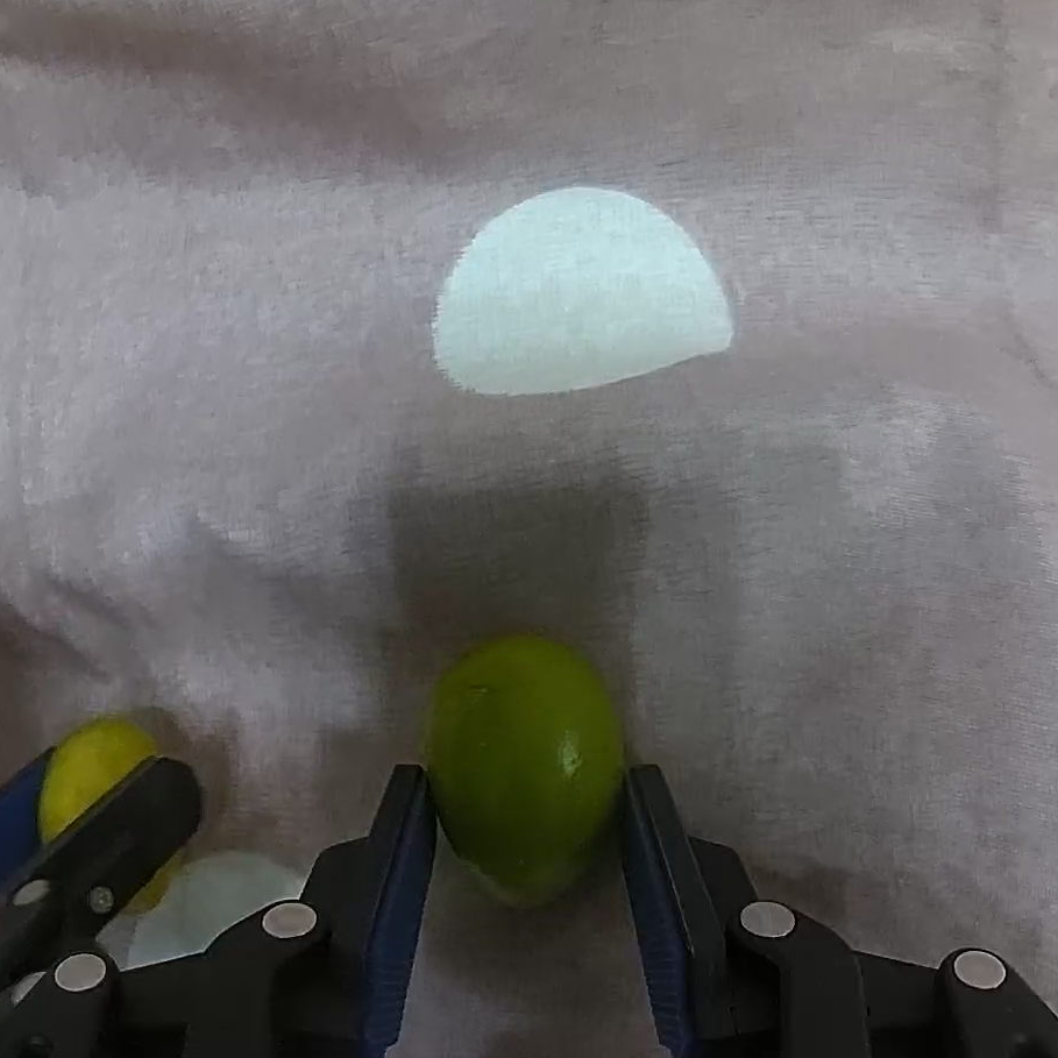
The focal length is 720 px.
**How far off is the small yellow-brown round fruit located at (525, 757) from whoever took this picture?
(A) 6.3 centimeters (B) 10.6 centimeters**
(B) 10.6 centimeters

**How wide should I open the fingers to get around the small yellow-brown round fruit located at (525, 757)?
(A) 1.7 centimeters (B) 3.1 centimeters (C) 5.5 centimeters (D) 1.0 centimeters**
(B) 3.1 centimeters

